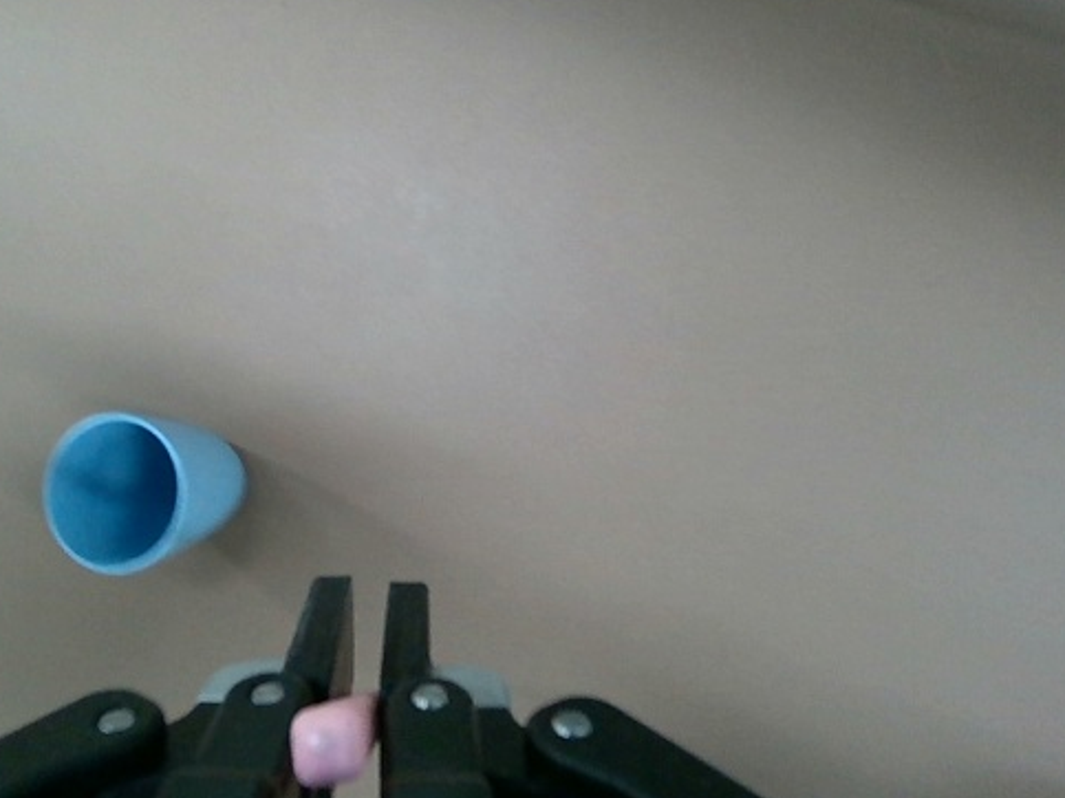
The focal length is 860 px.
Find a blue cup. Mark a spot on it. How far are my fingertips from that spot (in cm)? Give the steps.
Where the fingertips would meet: pixel (374, 633), depth: about 16.4 cm
Blue cup: pixel (140, 486), depth: about 51.9 cm
Ahead = object depth - fingertip depth = 51.9 - 16.4 = 35.5 cm
Right of the fingertips: about -16.7 cm
Down from the fingertips: about 4.0 cm
Straight-line distance = sqrt(ahead^2 + right^2 + down^2) = sqrt(35.5^2 + (-16.7)^2 + 4.0^2) = 39.4 cm
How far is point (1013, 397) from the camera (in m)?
0.445
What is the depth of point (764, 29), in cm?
48.9
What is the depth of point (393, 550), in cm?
50.1
